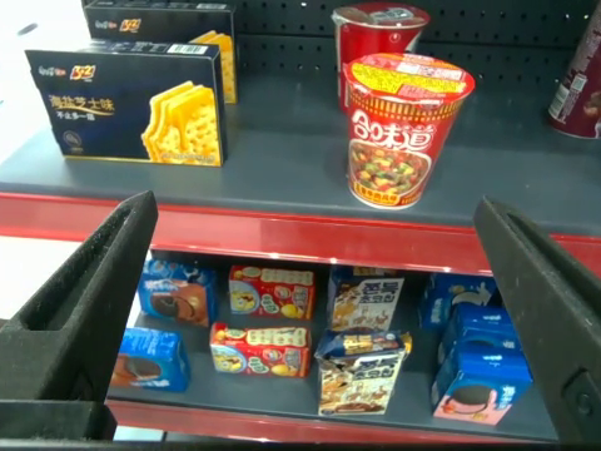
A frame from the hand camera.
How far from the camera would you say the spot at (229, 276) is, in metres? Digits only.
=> 0.660
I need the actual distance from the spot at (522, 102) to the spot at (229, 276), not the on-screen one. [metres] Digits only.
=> 0.475
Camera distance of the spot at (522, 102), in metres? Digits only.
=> 0.520
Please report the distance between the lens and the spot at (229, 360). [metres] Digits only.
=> 0.609
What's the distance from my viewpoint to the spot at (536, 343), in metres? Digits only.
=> 0.102
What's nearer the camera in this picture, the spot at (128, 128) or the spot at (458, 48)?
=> spot at (128, 128)
